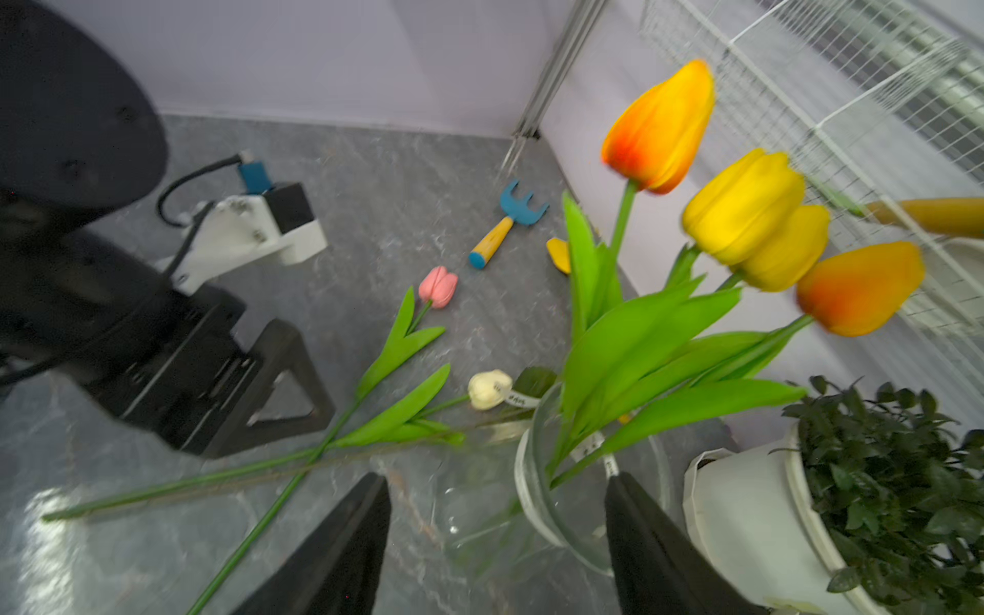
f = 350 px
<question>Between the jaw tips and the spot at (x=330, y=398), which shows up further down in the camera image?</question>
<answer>the jaw tips</answer>
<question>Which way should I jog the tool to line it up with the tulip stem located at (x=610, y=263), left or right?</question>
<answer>right</answer>
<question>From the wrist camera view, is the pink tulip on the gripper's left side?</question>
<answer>yep</answer>
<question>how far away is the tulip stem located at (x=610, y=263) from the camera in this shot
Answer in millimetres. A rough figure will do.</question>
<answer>~172 millimetres</answer>
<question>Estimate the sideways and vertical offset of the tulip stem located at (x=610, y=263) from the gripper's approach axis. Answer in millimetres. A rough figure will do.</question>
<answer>right 56 millimetres and up 26 millimetres</answer>
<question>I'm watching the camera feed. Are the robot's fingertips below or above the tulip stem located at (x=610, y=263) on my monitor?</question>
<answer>below</answer>
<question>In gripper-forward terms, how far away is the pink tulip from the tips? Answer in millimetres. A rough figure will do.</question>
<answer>~298 millimetres</answer>
